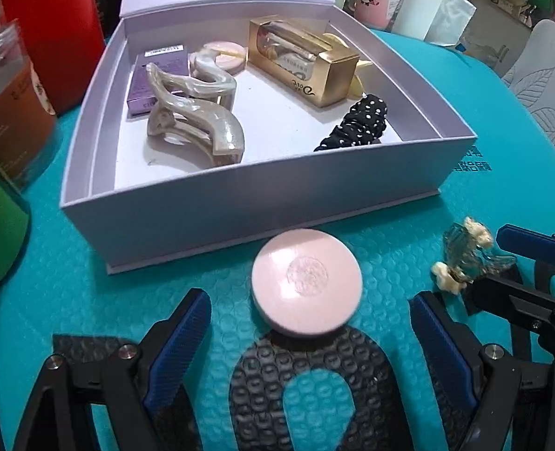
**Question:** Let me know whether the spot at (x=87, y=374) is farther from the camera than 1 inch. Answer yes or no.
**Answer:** yes

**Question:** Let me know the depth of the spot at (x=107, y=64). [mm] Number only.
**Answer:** 154

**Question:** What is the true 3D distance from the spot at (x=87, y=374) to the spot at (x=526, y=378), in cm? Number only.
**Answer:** 12.9

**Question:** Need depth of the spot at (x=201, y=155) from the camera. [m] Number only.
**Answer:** 0.176

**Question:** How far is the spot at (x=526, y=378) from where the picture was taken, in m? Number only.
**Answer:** 0.049

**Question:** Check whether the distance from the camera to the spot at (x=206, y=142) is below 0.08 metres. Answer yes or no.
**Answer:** no

